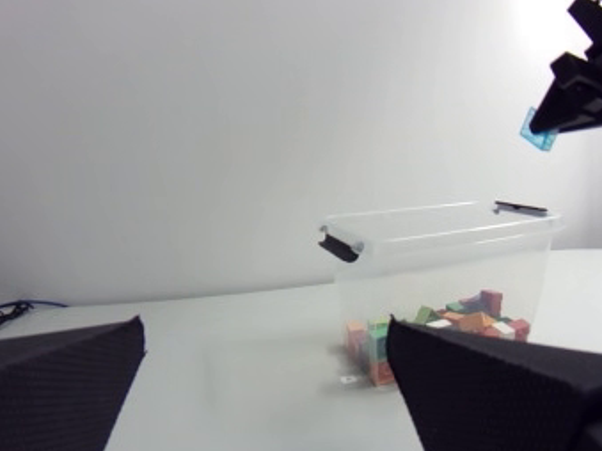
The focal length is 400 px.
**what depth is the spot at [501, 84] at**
86.6 cm.

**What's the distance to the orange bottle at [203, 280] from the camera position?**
No orange bottle in this image.

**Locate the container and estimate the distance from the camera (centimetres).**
[425, 256], 38.4 cm

